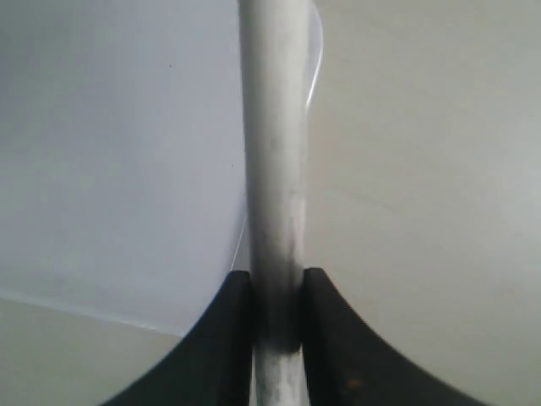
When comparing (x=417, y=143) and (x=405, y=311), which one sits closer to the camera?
(x=417, y=143)

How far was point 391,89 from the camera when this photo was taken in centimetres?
18.7

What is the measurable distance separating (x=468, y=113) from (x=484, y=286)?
0.097 meters

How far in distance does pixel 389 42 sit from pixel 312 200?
8.1 cm

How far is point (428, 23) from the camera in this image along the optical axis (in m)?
0.177

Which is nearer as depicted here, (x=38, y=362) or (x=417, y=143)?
(x=417, y=143)

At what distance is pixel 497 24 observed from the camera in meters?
0.176

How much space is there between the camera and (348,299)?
0.232 m

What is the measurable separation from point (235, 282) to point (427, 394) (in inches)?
2.19

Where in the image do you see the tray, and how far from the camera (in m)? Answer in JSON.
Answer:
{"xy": [118, 153], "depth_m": 0.203}

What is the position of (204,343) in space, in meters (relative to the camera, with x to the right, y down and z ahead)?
(-0.012, 0.030, 0.080)

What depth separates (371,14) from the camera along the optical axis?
0.176 m

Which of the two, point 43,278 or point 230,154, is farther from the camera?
point 43,278

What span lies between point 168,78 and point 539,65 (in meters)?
0.162

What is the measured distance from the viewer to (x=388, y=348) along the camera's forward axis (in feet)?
0.254

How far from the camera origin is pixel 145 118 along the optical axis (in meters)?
0.196

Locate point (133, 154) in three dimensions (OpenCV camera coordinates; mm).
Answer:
(-66, -16, 203)

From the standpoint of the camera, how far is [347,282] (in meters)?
0.228
